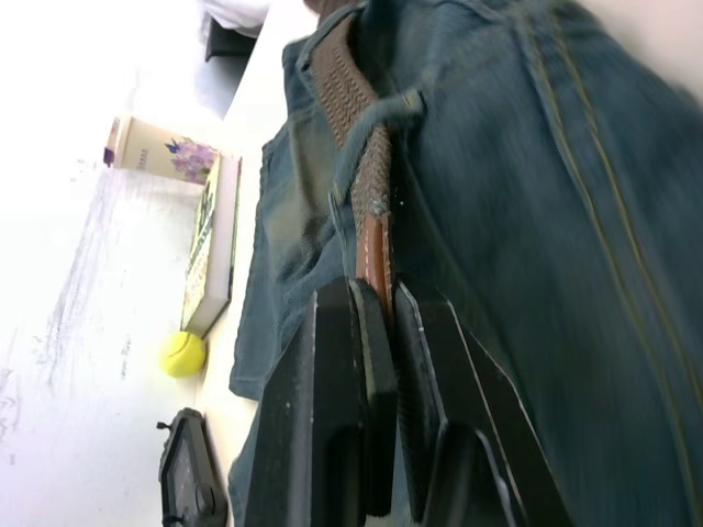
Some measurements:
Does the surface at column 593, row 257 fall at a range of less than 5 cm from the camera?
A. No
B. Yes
A
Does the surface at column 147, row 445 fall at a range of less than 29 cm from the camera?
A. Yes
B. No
B
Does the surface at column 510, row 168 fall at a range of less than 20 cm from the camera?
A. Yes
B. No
A
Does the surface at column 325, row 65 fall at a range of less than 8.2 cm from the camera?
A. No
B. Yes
A
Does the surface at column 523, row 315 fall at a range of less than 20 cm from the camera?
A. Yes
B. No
A
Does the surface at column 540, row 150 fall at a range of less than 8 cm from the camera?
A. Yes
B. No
B
